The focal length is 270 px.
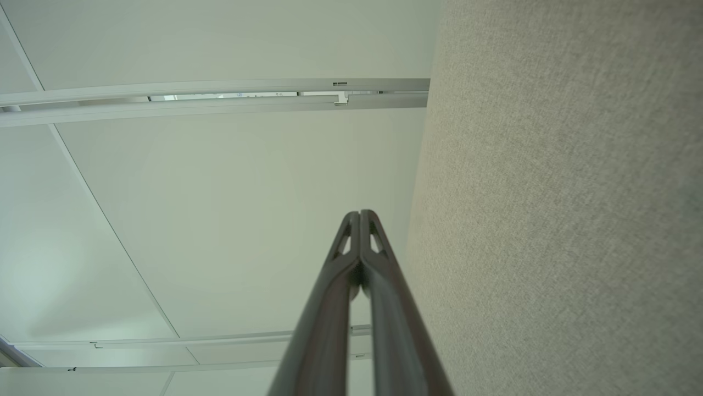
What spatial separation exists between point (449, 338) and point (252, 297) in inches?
32.17

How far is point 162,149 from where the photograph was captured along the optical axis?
2.210 ft

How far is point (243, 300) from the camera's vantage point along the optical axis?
3.134 feet

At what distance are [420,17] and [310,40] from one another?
0.242m

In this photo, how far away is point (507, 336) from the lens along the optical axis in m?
0.201

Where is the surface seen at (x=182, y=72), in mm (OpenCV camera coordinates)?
(-385, -287, 604)

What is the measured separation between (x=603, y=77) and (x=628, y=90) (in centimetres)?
1.4

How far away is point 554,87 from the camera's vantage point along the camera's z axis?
148mm

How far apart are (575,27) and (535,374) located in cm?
21.0

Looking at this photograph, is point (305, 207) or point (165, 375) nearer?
point (305, 207)

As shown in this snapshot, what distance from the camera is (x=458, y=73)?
0.264m

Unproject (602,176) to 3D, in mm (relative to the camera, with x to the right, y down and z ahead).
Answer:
(120, -10, 125)

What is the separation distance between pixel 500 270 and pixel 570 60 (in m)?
0.145

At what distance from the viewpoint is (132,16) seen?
1.751 feet

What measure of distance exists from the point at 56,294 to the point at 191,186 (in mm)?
745

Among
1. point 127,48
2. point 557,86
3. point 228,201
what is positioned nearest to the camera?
point 557,86

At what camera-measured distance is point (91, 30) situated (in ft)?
1.766

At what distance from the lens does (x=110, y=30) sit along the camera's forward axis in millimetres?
543

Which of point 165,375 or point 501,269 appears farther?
point 165,375

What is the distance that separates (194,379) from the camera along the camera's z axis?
3.537ft

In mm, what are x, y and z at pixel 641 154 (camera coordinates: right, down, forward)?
(121, -18, 107)

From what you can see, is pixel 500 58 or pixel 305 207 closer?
pixel 500 58

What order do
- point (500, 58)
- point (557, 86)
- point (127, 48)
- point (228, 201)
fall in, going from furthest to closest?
point (228, 201), point (127, 48), point (500, 58), point (557, 86)
